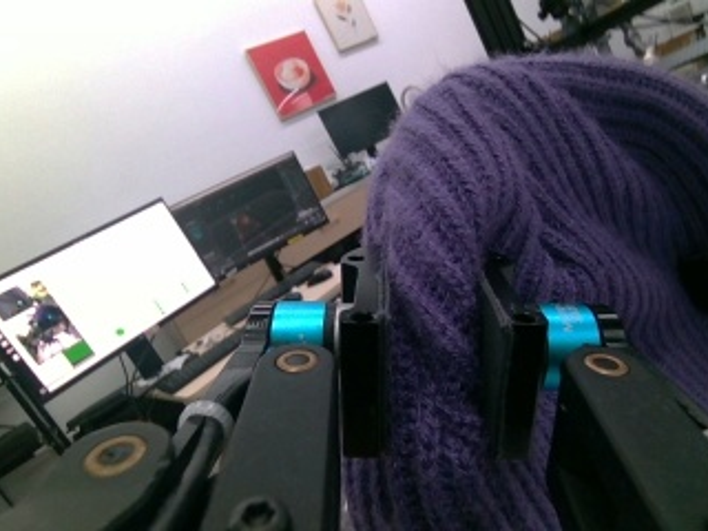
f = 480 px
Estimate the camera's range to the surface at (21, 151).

258 centimeters.

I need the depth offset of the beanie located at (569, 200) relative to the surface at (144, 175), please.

-273 centimeters.

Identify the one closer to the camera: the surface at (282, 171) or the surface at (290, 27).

The surface at (282, 171).

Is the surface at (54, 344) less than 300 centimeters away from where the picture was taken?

Yes.

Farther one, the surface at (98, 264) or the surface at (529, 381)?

The surface at (98, 264).

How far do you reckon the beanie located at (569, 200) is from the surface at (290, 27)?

361 centimeters.

